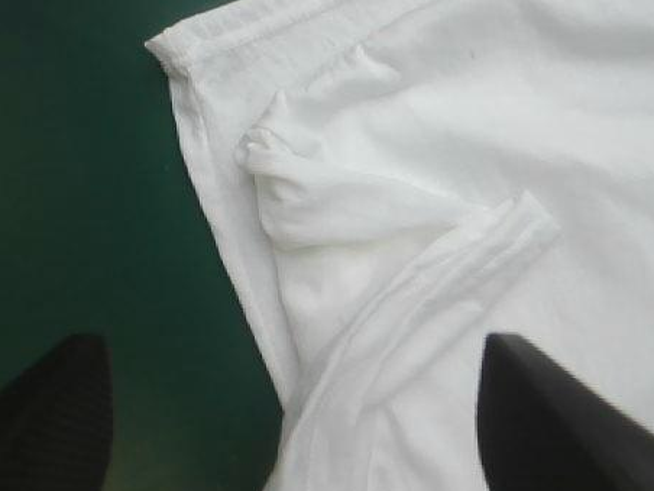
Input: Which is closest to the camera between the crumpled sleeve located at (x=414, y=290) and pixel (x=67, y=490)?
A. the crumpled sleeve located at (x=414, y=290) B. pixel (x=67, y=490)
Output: B. pixel (x=67, y=490)
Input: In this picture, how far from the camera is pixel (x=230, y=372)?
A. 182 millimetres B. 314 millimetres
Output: B. 314 millimetres
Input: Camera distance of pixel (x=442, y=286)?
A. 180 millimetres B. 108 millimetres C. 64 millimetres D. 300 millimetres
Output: D. 300 millimetres
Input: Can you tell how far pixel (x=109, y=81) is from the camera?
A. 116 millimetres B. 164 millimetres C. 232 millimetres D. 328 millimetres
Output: D. 328 millimetres
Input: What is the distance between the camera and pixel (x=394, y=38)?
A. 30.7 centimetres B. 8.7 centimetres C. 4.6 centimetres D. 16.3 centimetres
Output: A. 30.7 centimetres
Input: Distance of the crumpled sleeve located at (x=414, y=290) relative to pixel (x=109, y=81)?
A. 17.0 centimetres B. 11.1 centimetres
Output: A. 17.0 centimetres
